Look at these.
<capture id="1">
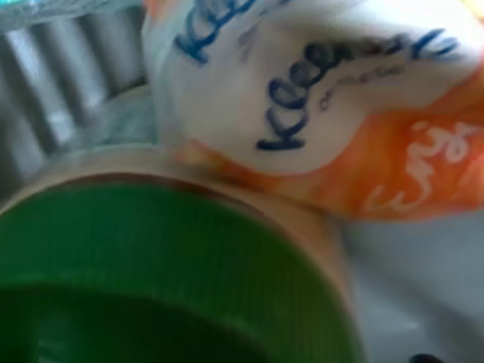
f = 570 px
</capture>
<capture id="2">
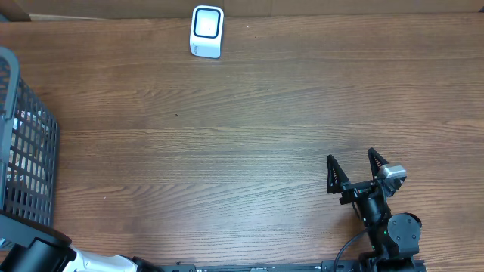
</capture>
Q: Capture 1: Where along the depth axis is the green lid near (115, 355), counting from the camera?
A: I'd say 6.3 centimetres.
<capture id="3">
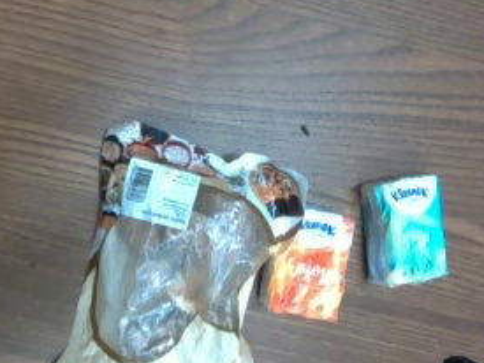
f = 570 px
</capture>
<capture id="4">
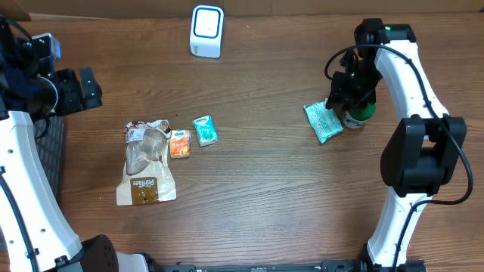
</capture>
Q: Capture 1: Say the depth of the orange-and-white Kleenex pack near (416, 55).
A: The camera is 6.7 centimetres from the orange-and-white Kleenex pack near (416, 55).
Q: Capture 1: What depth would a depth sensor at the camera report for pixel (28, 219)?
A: It's about 6.9 centimetres away.
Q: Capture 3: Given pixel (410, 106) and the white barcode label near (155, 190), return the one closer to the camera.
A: That's the white barcode label near (155, 190).
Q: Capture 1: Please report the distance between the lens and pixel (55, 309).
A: That's 6.1 centimetres.
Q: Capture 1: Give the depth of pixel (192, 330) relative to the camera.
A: Somewhere near 6.1 centimetres.
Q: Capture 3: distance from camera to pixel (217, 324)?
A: The depth is 38.2 centimetres.
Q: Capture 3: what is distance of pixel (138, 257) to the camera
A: The camera is 37.0 centimetres from pixel (138, 257).
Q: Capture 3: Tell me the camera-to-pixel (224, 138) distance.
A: About 41.5 centimetres from the camera.
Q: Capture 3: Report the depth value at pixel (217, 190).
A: The camera is 38.4 centimetres from pixel (217, 190).
